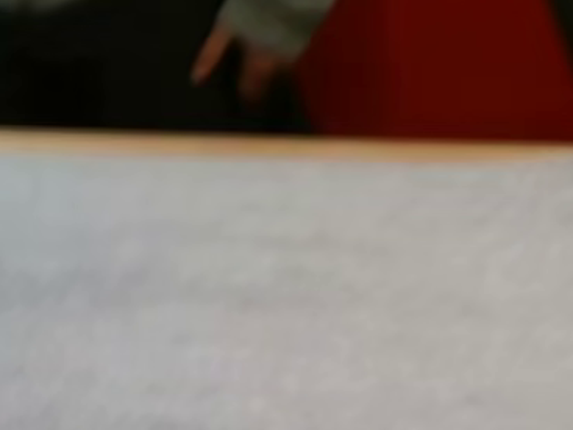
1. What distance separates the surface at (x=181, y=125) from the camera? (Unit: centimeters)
98.1 cm
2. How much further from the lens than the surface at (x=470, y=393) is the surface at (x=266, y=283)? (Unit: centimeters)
10.3 cm
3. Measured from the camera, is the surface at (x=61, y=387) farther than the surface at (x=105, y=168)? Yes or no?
No
